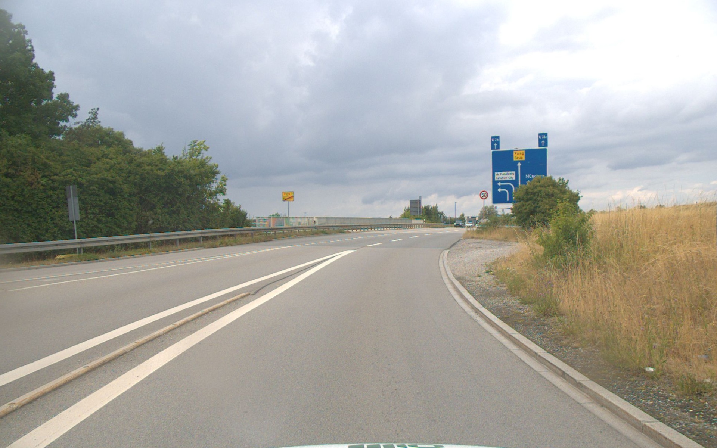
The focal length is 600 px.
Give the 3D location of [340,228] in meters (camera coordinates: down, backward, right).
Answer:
(0.66, -52.23, -2.11)

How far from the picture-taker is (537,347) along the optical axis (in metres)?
7.13

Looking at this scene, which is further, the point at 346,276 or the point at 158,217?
the point at 158,217

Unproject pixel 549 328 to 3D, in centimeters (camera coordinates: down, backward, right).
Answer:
(144, -842, 258)

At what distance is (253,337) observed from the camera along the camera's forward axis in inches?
318

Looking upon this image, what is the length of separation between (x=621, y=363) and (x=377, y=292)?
761 centimetres

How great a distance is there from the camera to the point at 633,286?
944 centimetres

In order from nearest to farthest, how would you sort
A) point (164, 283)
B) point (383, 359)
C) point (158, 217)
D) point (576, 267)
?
point (383, 359), point (576, 267), point (164, 283), point (158, 217)

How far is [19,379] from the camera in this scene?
5.89 metres

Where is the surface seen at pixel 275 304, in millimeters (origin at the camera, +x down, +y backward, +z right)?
(1493, -11263, -1656)

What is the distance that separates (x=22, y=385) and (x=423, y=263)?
630 inches

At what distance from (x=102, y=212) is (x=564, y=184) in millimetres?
24193

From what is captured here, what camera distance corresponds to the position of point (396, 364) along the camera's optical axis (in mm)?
6676

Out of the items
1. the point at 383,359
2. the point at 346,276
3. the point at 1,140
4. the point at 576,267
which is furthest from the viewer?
the point at 1,140

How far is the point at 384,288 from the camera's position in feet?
46.0

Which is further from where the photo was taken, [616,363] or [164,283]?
[164,283]

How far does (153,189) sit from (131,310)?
24051 mm

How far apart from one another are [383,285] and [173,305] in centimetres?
529

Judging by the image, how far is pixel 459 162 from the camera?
4129 centimetres

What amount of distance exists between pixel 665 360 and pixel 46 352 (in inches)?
270

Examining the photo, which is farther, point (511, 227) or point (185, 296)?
point (511, 227)

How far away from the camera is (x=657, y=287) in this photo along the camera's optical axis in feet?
30.9

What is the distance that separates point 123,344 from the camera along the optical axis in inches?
300
